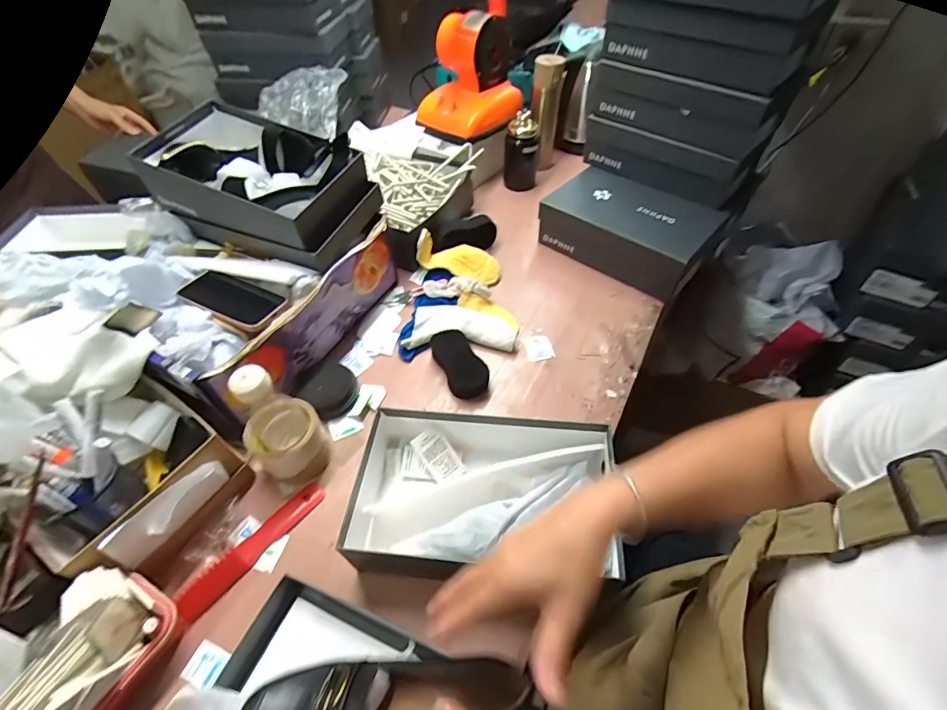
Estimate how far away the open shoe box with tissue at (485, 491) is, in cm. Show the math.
Edge pixels: (366, 447), (613, 465)
Actual size parallel to the image plane ≈ 30.3 cm
Size in the image = sqrt((613 - 366)^2 + (465 - 447)^2) = 248 px
Focal length ≈ 440 px
Distance = focal length * actual size / size in the image = 440 * 30.3 / 248 = 53.8 cm
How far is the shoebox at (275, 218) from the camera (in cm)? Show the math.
Edge pixels: (134, 149), (378, 215)
Actual size parallel to the image plane ≈ 40.5 cm
Size in the image = sqrt((378 - 134)^2 + (215 - 149)^2) = 253 px
Distance = focal length * actual size / size in the image = 440 * 40.5 / 253 = 70.4 cm
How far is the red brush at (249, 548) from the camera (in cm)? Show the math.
Edge pixels: (178, 615), (317, 485)
Actual size parallel to the image plane ≈ 23.6 cm
Size in the image = sqrt((317 - 178)^2 + (615 - 485)^2) = 190 px
Distance = focal length * actual size / size in the image = 440 * 23.6 / 190 = 54.7 cm
